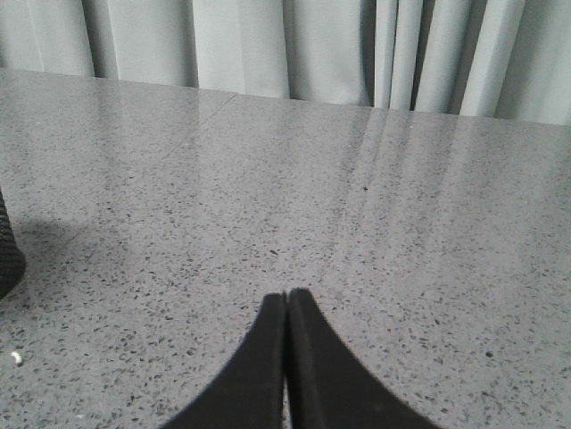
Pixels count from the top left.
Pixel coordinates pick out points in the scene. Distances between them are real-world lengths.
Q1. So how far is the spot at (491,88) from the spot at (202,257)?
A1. 0.488 m

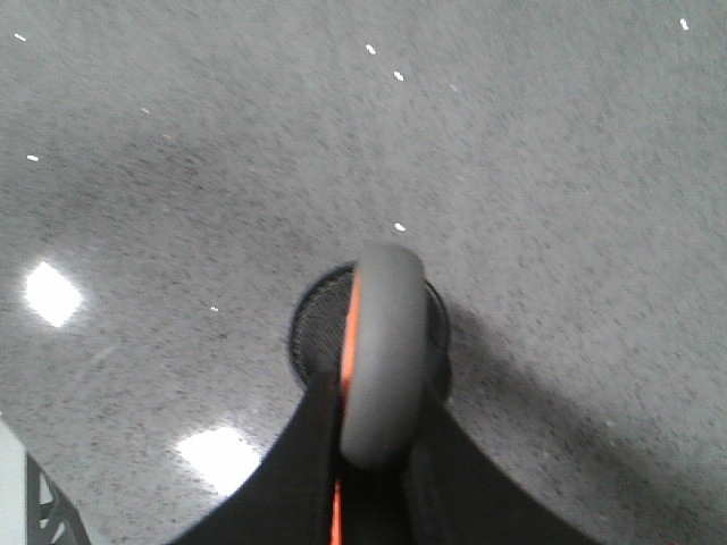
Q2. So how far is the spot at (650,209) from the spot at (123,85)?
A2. 0.502 m

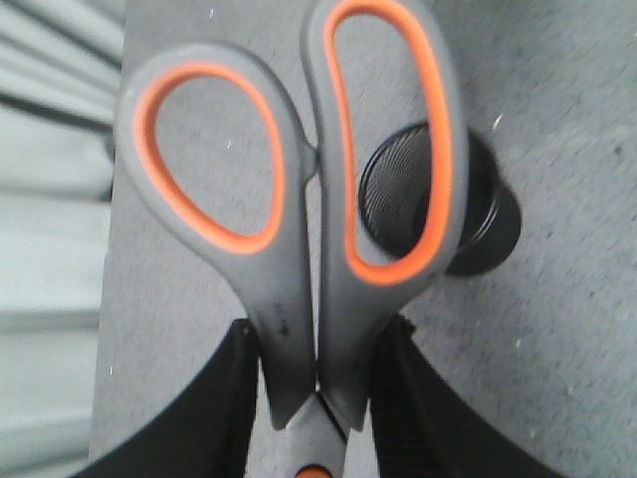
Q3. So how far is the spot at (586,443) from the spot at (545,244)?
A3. 0.129 m

